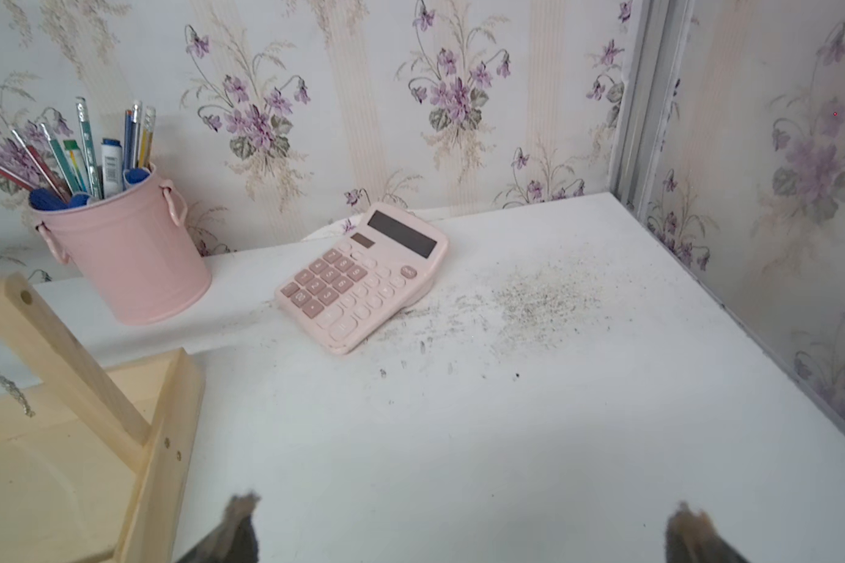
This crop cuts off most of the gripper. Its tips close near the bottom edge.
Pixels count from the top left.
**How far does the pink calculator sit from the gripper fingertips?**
311 mm.

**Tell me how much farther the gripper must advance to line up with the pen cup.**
269 mm.

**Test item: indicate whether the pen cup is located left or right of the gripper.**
Left.

